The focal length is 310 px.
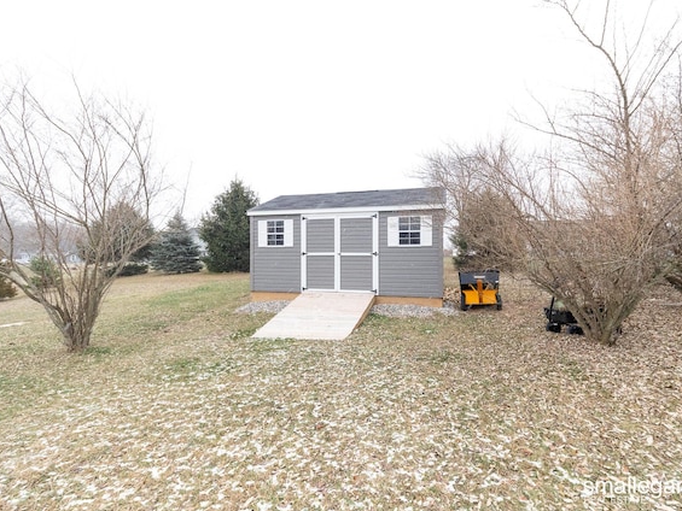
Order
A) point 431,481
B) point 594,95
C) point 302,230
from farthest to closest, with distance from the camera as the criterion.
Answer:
point 302,230
point 594,95
point 431,481

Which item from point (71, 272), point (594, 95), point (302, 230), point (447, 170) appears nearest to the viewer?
point (594, 95)

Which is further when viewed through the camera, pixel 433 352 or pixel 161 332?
pixel 161 332

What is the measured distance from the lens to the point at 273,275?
8971 mm

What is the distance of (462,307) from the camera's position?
24.9 ft

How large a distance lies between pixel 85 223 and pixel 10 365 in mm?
2418

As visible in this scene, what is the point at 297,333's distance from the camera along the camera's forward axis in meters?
5.97

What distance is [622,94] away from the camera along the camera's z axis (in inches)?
159

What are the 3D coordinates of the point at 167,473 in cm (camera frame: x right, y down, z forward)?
(-125, 157, 228)

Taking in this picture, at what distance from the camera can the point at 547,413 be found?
2800 millimetres

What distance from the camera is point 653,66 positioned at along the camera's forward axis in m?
3.79

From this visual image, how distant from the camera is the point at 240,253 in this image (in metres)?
17.6

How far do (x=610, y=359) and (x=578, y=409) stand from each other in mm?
1653

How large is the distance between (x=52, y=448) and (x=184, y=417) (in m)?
0.96

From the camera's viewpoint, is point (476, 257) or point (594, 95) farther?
point (476, 257)

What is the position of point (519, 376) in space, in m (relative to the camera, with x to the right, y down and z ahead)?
(2.16, 1.47, 3.65)

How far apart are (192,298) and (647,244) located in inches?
452

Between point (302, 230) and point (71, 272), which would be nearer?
point (71, 272)

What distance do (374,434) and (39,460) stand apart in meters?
2.64

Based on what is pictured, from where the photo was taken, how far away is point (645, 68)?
3834 millimetres

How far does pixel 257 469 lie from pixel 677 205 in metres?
4.91

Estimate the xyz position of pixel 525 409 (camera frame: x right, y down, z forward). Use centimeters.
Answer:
(178, 148, 290)

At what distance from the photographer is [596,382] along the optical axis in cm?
334
